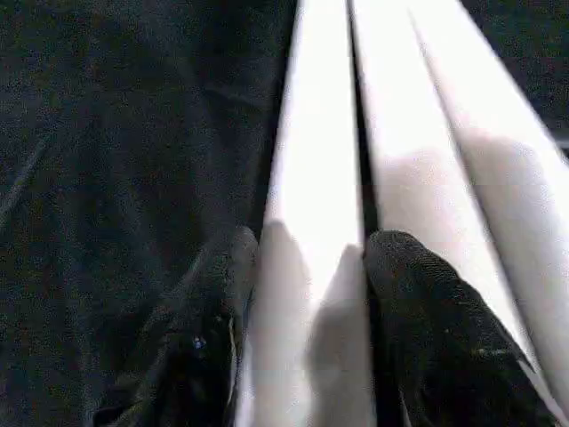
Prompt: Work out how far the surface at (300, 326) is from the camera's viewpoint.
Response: 9.8 centimetres.

